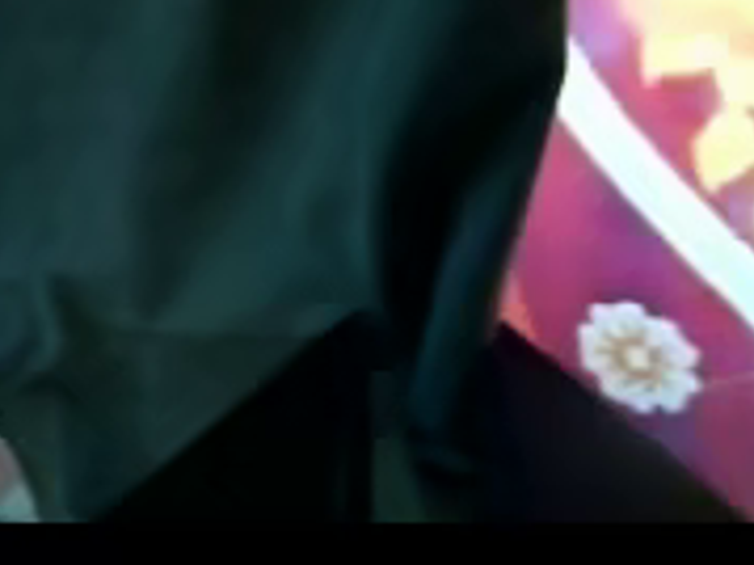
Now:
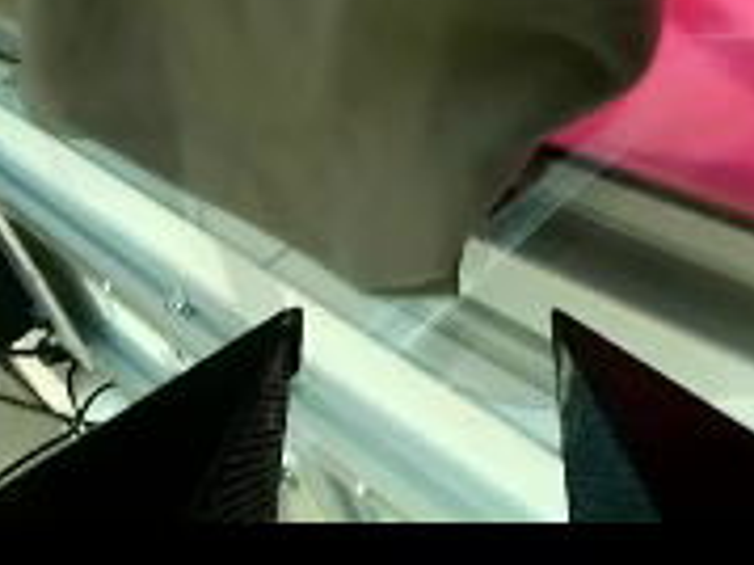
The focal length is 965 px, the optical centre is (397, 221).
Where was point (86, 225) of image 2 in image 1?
out of view
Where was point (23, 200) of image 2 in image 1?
out of view
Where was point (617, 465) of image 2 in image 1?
on the gripper
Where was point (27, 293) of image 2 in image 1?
out of view
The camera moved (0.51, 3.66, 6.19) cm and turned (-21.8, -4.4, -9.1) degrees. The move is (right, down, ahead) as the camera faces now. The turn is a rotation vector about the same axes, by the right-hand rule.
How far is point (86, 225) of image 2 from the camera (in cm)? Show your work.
Match in image 1: out of view, so can't triangulate
Estimated depth ≈ 47.7 cm
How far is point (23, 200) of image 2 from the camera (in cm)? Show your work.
Match in image 1: out of view, so can't triangulate
Estimated depth ≈ 52.9 cm
